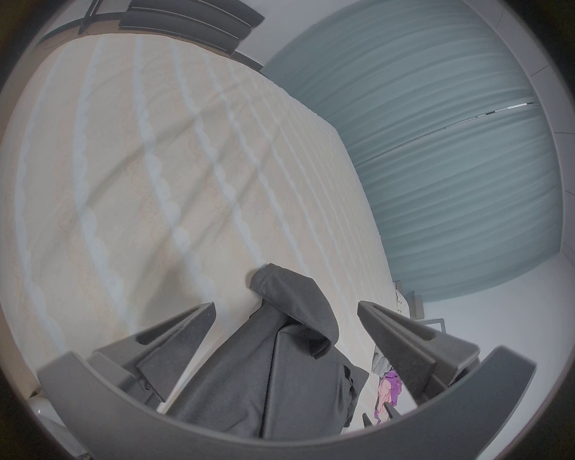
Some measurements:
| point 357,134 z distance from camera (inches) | 47.1 |
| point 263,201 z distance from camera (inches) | 9.1 |
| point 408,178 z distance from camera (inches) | 43.0 |
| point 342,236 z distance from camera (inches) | 17.3 |
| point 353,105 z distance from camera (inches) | 43.4 |
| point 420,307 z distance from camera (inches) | 49.3 |
